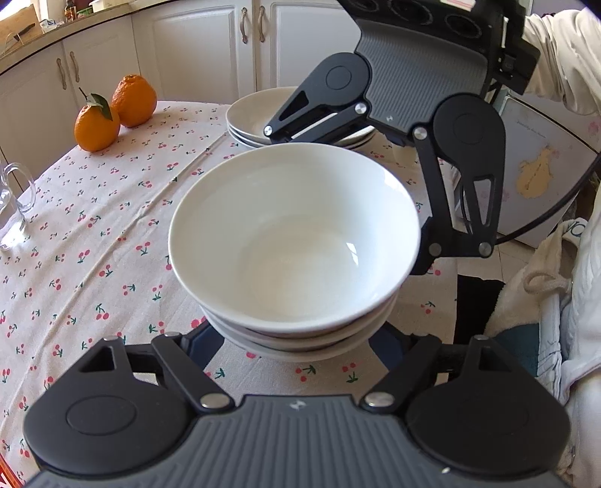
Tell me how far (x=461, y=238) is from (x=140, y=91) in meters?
0.478

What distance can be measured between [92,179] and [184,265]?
308 millimetres

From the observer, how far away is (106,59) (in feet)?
2.484

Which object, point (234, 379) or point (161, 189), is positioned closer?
point (234, 379)

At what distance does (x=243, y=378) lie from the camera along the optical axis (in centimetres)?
16.2

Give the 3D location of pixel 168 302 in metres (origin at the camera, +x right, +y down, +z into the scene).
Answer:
(-0.097, 0.037, 0.193)

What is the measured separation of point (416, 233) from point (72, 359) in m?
0.243

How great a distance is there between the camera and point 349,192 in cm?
14.7

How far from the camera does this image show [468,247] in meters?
0.125

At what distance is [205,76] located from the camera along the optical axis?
0.934 m

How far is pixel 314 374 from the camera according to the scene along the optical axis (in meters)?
0.166

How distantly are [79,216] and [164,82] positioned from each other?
1.117 m

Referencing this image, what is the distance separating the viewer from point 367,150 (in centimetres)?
33.1

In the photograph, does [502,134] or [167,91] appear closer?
[502,134]

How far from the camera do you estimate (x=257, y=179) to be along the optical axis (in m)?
0.150

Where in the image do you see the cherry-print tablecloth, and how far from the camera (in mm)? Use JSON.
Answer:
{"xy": [94, 225], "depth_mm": 238}

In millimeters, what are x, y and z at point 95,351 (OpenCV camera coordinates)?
(-69, 34, 73)

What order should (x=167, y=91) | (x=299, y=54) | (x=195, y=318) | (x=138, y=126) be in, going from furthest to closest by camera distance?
1. (x=167, y=91)
2. (x=299, y=54)
3. (x=138, y=126)
4. (x=195, y=318)
